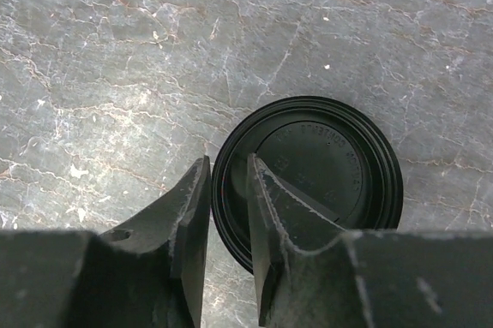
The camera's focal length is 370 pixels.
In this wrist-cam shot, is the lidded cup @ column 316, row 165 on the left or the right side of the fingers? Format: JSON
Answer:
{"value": "right"}
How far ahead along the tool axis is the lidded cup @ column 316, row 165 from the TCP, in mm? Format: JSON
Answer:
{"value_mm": 20}
